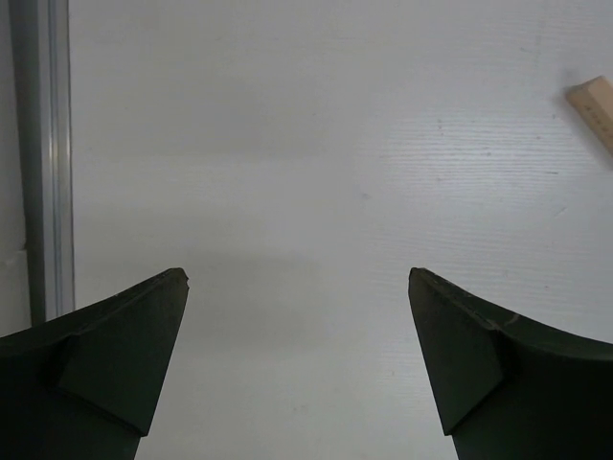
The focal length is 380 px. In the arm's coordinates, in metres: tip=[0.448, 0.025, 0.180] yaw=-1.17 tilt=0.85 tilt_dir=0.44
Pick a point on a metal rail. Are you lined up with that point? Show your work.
Metal rail: pixel (43, 144)
Going straight down, the gripper lands at: (312, 246)
Offset right in the image ≈ -0.248 m
Offset up in the image ≈ 0.095 m
Image right, in the arm's axes = (cos(yaw), sin(yaw)) = (cos(-1.17), sin(-1.17)) = (0.390, -0.921)
Image up, in the arm's axes = (-sin(yaw), cos(yaw)) = (0.921, 0.390)
Move = offset right * image right + offset up * image up = -0.248 * (0.390, -0.921) + 0.095 * (0.921, 0.390) = (-0.009, 0.265) m
New position = tip + move = (0.448, 0.025) + (-0.009, 0.265) = (0.439, 0.290) m
Distance to move = sqrt((-0.009)^2 + 0.265^2) = 0.265 m
Lined up (within 0.02 m)? 0.265 >= 0.02, so no
